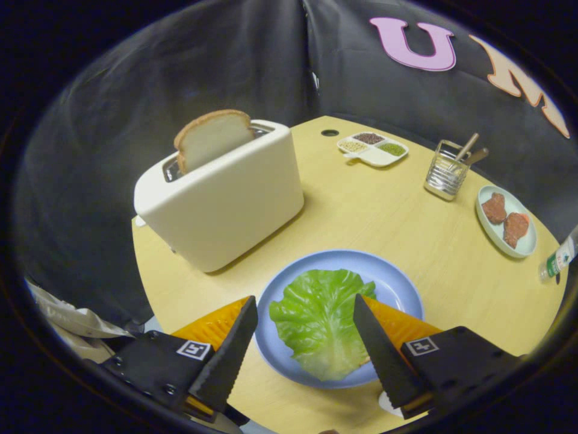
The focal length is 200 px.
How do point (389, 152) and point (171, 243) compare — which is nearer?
point (171, 243)

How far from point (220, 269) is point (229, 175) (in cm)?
17.4

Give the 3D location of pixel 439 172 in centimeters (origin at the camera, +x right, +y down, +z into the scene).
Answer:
(27.6, -10.0, 28.2)

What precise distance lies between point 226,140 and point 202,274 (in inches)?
8.96

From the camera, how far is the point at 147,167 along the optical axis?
520mm

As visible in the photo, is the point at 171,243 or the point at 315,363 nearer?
the point at 315,363

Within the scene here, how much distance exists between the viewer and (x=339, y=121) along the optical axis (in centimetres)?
61.3

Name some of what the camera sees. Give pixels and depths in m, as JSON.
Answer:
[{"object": "worktop", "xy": [400, 217], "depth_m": 0.300}, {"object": "white toaster", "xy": [220, 205], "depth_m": 0.208}, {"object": "bread slice", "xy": [214, 138], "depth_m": 0.176}, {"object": "lettuce leaf", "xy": [319, 322], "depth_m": 0.181}, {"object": "blue plate", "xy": [400, 283], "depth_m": 0.202}]

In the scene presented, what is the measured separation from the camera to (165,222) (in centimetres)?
17.6

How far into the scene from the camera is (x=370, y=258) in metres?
0.23

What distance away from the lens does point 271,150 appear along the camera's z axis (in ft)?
0.68

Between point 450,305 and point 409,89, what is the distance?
26.64 inches

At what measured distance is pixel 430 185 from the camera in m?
0.31

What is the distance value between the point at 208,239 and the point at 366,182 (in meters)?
0.31

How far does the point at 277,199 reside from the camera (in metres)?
0.27

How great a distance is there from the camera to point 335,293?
0.654 ft

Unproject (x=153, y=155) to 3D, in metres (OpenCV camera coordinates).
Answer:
(-0.458, -0.235, 0.513)
